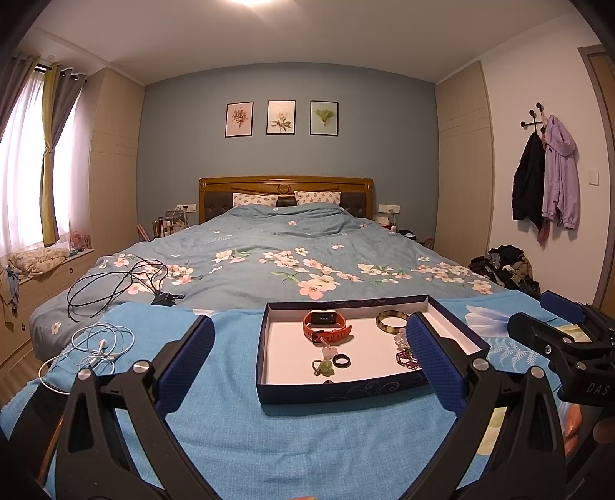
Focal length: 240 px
The straight-line distance between the bright blue woven cloth at column 238, row 442 and the spot at column 124, row 126 is 3.0 m.
The straight-line distance between the spot at column 354, row 243 and the spot at column 315, row 180 is 1.2 m.
The straight-line distance between the spot at column 170, row 206 and the spot at column 464, row 273 is 2.8 m.
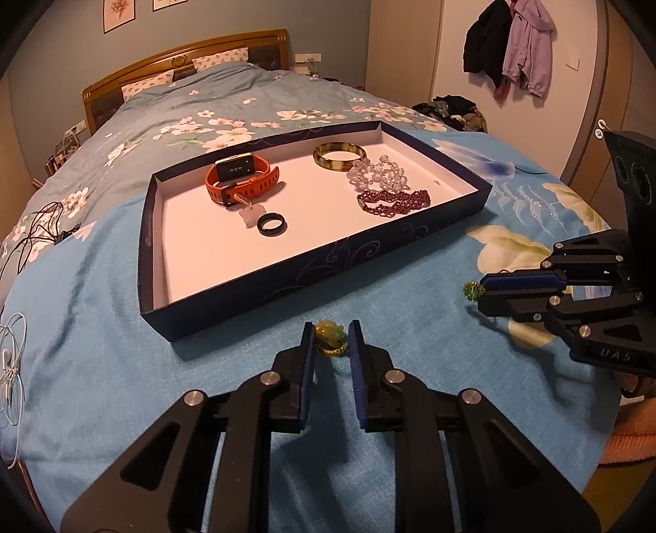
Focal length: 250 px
The straight-line distance between the spot at column 468, row 125 and the spot at column 386, row 242 is 1.6 m.
The straight-line distance between the spot at column 373, row 113 and the spot at column 389, row 312 is 0.8 m.
The straight-line distance between the spot at column 361, row 296 and the spot at column 132, row 145 is 0.8 m.
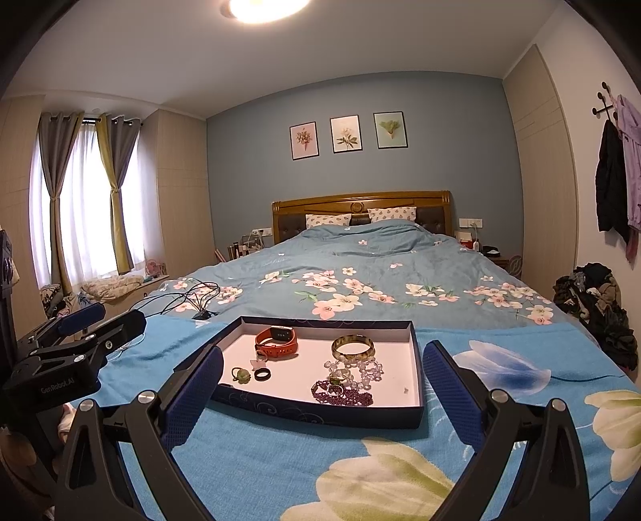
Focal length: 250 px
The straight-line distance between the spot at column 337, row 87 and the spot at column 405, row 388 is 2.8 m.
The straight-line distance between the green stone pendant at column 241, row 375 and the spot at column 211, row 170 is 3.1 m.
The straight-line distance between the spot at column 148, row 240 and the white floor at column 292, row 385 is 2.8 m.
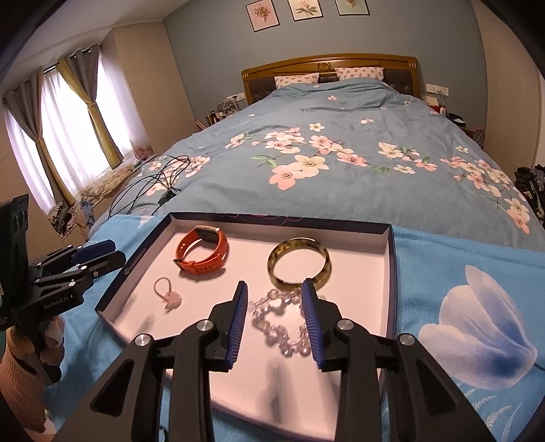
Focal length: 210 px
The straight-line distance between the spot at column 164, row 171 and the tray at column 388, row 272 is 1.0 m.
The straight-line distance between the pink charm at column 167, row 292 and the spot at column 372, row 199 is 0.4 m.
The straight-line distance between the spot at column 308, row 304 and the spot at column 375, row 316 is 0.1 m.
